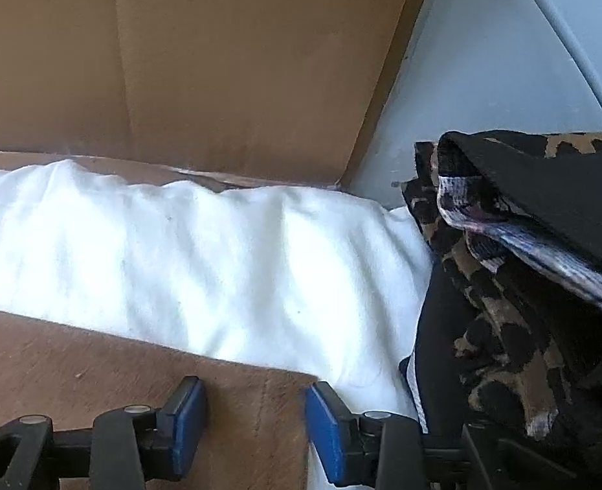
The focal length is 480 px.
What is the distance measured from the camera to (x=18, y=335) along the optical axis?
145 millimetres

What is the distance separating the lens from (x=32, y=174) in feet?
0.650

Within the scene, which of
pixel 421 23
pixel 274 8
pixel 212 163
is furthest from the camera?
pixel 212 163

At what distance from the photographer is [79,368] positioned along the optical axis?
0.471 feet

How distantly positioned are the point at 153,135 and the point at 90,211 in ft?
0.208

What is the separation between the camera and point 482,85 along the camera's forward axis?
217mm

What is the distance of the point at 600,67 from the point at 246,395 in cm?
23.1

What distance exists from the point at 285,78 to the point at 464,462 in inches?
6.51

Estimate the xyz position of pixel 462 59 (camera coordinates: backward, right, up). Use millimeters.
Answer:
(-209, 77, 88)

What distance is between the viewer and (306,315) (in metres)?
0.178

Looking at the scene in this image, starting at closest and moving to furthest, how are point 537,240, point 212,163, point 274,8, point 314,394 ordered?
point 537,240
point 314,394
point 274,8
point 212,163

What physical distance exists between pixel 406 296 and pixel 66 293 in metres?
0.131

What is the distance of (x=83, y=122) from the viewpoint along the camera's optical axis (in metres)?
0.219

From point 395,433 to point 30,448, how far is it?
0.231ft

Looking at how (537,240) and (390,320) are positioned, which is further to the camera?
(390,320)

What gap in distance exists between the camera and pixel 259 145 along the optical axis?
9.11 inches

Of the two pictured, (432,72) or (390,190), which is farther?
(390,190)

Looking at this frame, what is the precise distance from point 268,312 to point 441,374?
0.214ft

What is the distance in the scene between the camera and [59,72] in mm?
194

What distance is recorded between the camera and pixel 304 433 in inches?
5.86

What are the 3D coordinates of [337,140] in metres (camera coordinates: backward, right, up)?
(-0.227, 0.018, 0.050)

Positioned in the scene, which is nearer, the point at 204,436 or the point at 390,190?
the point at 204,436

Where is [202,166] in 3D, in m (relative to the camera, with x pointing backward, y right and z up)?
(-0.242, -0.050, 0.041)
